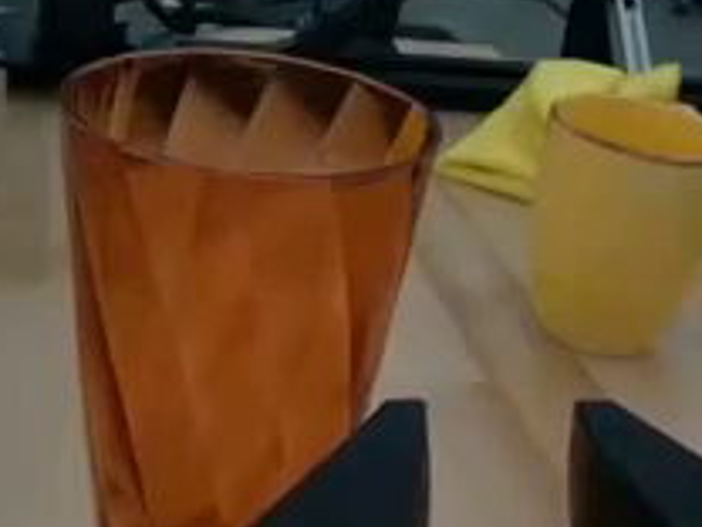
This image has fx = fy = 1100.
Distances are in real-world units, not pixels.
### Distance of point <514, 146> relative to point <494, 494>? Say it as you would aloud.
Twelve inches.

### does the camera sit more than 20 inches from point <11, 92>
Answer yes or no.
Yes.

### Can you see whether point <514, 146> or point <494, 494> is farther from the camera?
Point <514, 146>.

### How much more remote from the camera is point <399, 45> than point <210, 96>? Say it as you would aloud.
Twenty-five inches.

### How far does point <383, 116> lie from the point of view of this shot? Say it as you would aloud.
Eleven inches.

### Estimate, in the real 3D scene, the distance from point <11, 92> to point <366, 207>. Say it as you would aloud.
Twenty-one inches.

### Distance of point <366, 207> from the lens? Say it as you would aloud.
Nine inches.

